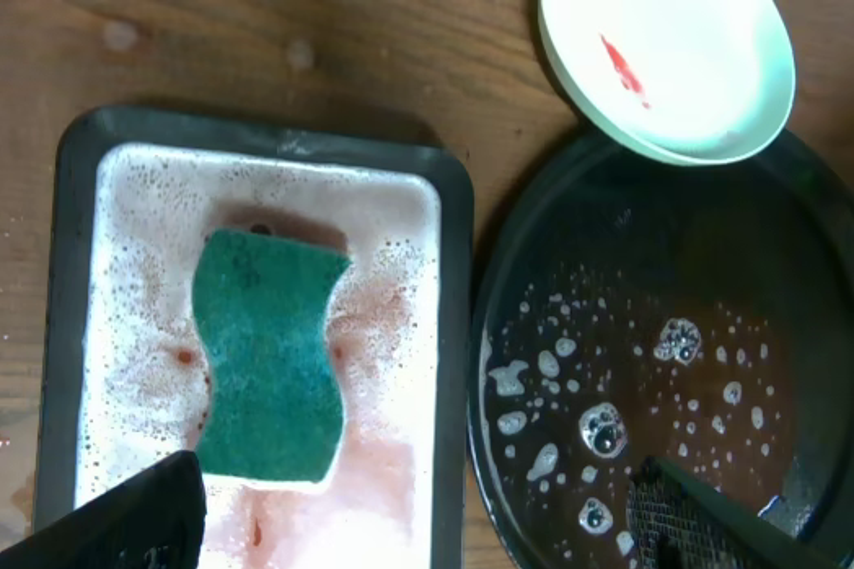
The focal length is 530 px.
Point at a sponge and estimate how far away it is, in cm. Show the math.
Location: (271, 357)
Edges: (262, 479), (272, 237)
Apparent span = √((272 − 262)² + (479 − 237)²) = 242 px
Physical span ≈ 11.4 cm
Depth = focal length × physical span / apparent span = 530 × 11.4 / 242 = 25.0 cm
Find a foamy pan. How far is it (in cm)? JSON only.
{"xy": [74, 328], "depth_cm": 24.2}
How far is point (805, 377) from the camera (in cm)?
38.8
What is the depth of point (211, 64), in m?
0.274
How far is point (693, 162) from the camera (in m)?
0.313
